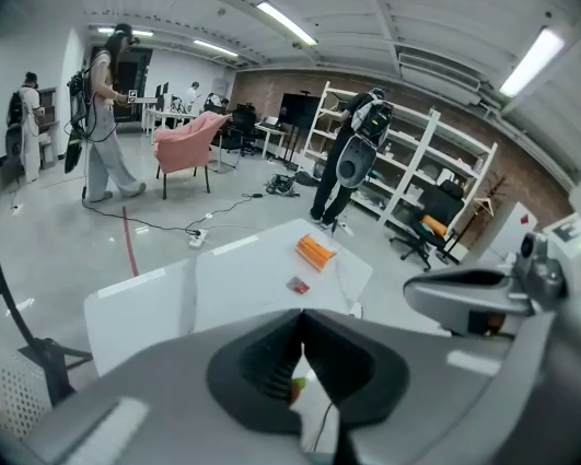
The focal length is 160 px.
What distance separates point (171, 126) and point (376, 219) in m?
4.77

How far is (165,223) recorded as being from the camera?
1.17 metres

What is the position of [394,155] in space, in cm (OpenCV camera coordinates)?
(188.6, -140.0, 251.5)

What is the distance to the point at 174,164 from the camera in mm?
1351

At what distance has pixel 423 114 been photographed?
2.01 meters

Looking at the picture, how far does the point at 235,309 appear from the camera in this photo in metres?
0.43

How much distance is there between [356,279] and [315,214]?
50.12 inches

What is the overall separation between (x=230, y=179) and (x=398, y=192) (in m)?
2.53

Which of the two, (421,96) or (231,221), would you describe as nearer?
(231,221)

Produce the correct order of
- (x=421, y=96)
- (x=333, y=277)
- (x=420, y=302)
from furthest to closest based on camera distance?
1. (x=421, y=96)
2. (x=333, y=277)
3. (x=420, y=302)

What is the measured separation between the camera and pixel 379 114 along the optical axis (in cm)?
108.2

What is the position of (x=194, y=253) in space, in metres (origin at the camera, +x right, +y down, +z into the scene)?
(-0.662, 0.145, 1.051)

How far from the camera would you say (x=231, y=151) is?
141.73 inches

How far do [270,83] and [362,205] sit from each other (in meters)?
4.39

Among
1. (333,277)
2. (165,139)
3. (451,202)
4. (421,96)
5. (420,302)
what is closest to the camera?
(420,302)

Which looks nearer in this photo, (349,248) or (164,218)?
(164,218)

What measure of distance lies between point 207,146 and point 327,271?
1.66 metres

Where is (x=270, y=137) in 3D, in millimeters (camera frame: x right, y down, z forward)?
(-565, -2623, 4153)

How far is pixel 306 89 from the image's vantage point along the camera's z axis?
3.25 metres

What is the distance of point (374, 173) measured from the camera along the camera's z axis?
2.50 m

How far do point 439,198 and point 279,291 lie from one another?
7.814ft

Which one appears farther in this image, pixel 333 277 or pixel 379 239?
pixel 379 239

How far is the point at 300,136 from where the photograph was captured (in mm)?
3621
